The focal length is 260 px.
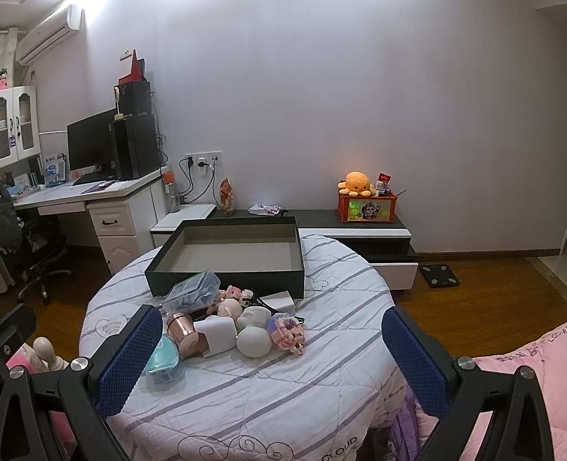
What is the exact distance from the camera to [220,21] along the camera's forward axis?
1208mm

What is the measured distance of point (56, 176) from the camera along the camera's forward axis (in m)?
1.593

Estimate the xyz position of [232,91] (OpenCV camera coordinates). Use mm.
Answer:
(-297, -834, 1400)

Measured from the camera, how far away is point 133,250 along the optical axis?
4.173ft

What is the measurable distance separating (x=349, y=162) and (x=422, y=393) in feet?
5.239

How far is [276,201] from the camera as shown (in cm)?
167.6

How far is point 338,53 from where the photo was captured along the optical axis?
127.3 centimetres

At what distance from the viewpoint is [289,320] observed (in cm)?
34.6

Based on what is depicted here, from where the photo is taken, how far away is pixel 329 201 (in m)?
1.659

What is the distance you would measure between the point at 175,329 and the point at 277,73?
4.849 feet

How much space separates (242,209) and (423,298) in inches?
50.57

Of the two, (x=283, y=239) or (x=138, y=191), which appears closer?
(x=283, y=239)

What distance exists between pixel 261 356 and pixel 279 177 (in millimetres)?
1385

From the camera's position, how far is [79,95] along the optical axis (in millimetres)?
1377

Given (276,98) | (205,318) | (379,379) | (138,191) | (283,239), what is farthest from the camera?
(276,98)

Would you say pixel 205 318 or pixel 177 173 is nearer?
pixel 205 318

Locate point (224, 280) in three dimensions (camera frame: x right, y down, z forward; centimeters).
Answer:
(-9.6, 8.1, 41.6)

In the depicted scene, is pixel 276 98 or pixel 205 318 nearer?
pixel 205 318

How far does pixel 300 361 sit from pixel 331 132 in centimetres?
141.8

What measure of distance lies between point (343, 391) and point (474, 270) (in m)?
1.955

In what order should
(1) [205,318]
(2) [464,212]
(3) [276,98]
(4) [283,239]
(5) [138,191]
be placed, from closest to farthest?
(1) [205,318], (4) [283,239], (5) [138,191], (3) [276,98], (2) [464,212]

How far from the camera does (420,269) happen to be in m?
1.672

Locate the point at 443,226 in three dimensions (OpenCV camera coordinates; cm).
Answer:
(117.7, -3.0, 167.1)
